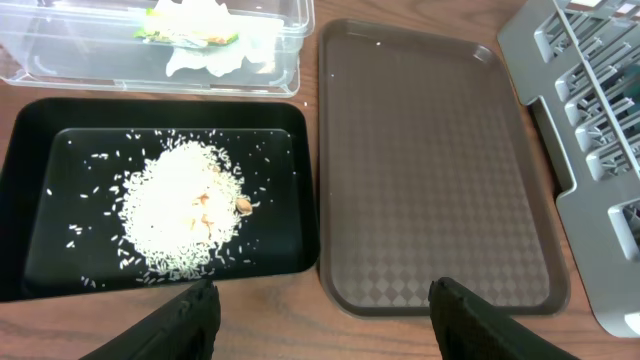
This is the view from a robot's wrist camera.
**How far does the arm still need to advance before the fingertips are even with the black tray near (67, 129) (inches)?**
~10.1 inches

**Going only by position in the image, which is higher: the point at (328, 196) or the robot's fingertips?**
the point at (328, 196)

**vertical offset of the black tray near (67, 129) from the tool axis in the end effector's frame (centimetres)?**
down by 2.8 centimetres

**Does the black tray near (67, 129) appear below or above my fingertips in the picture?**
above

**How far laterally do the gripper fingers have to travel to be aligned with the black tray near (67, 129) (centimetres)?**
left by 26.9 centimetres

